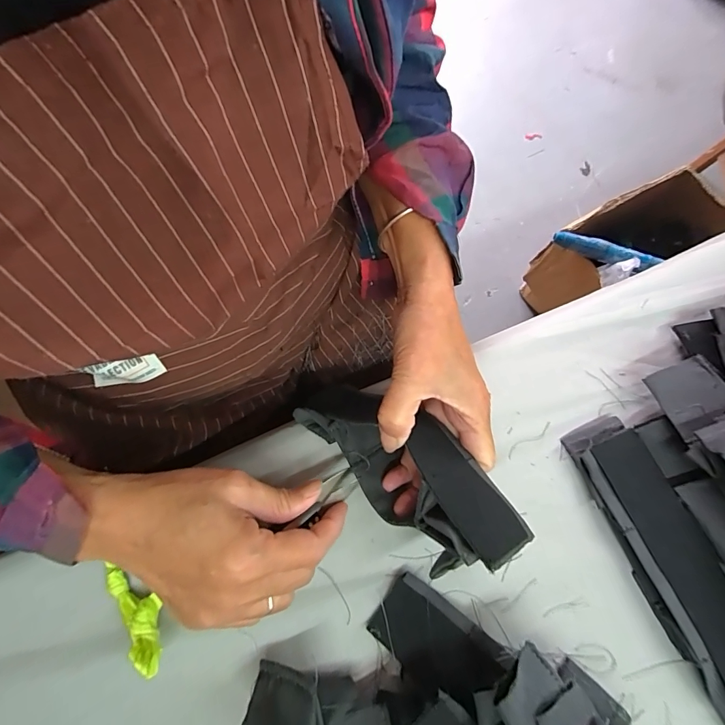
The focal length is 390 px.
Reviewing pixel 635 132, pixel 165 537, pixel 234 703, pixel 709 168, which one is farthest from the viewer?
pixel 635 132

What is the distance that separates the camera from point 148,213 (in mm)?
159

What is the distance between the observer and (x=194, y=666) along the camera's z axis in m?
0.252

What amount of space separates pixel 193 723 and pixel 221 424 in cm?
19.9

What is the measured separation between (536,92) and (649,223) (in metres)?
0.647

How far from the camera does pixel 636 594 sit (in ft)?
0.883

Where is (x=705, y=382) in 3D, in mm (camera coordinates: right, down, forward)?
(246, 14, 282)

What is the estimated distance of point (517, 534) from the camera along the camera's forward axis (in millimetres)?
219

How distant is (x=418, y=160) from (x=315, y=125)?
0.114 m

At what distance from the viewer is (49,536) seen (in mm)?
197

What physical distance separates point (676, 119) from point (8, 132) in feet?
6.003

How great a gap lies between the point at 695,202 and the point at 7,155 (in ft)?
4.474

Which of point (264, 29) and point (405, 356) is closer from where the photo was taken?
point (264, 29)

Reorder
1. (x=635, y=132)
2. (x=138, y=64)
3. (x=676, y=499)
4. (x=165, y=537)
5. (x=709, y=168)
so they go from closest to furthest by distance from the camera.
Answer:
(x=138, y=64) < (x=165, y=537) < (x=676, y=499) < (x=709, y=168) < (x=635, y=132)

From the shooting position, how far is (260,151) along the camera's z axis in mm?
167

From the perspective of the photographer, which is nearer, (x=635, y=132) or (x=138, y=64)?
(x=138, y=64)

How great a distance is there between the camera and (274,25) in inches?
5.40

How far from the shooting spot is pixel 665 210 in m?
1.107

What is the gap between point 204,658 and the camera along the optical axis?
253 mm

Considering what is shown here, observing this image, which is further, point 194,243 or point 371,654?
point 371,654

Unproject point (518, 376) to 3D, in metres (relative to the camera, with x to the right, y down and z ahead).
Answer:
(0.124, 0.011, 0.314)

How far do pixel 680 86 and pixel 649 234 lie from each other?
0.686 m

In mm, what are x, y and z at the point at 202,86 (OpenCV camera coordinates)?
(-56, -97, 138)
